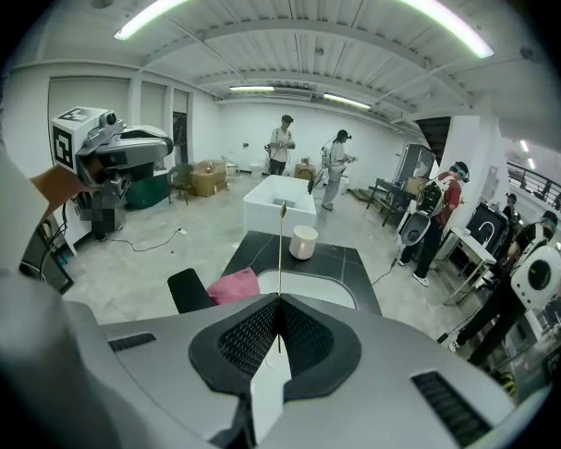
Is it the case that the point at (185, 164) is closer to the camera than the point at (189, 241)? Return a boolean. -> false
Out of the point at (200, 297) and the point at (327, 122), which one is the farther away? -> point at (327, 122)
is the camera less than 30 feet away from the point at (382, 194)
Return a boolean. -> true
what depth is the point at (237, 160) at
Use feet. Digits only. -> 15.4
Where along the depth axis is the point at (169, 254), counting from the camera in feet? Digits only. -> 4.3
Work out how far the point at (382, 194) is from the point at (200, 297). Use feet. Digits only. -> 17.8
